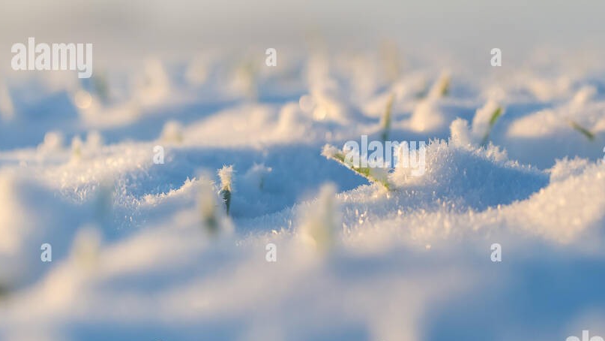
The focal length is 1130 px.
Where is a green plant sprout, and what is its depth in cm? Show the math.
Pixel: (358, 170)
Opposite edges: (323, 149), (393, 188)
Span in the image = sqrt((393 - 323)**2 + (188 - 149)**2) = 80 px
Physical span ~ 3.5 cm
Distance from the camera = focal length * physical span / span in the image = 1130 * 3.5 / 80 = 49.4 cm
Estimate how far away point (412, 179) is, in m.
0.49
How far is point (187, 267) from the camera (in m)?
0.38
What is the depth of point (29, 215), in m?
0.42
